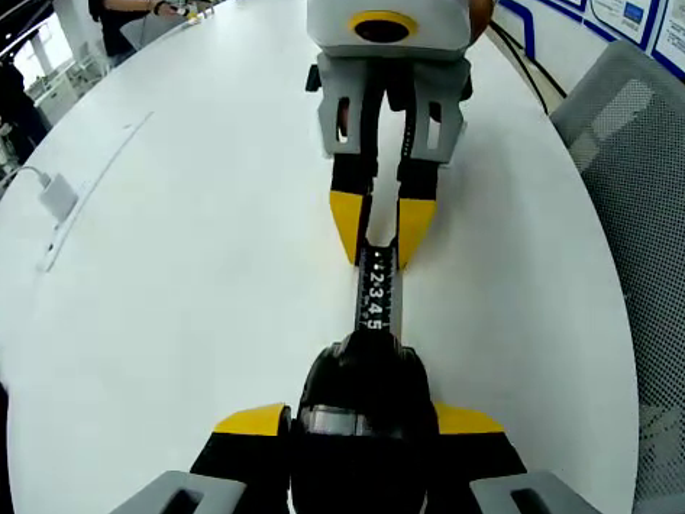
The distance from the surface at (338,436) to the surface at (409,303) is thirteen centimetres.
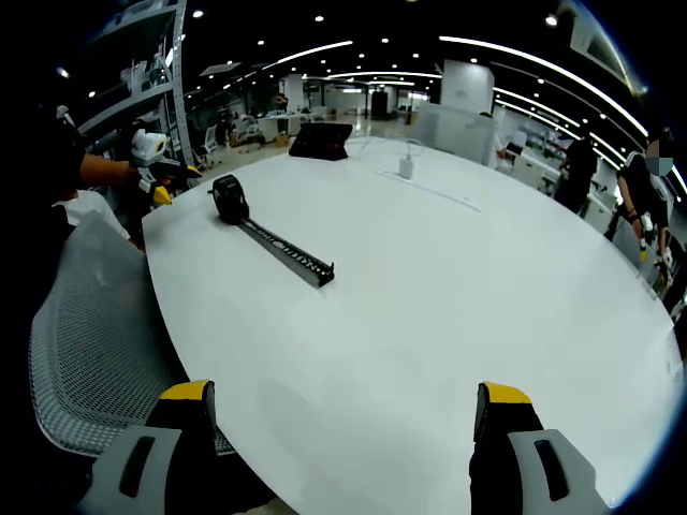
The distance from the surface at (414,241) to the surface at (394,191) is eighteen centimetres.
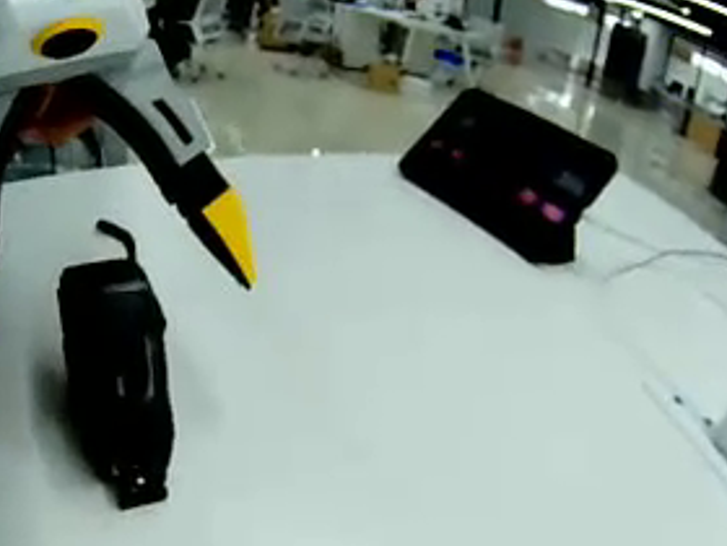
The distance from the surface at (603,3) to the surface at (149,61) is six hundred seven centimetres.
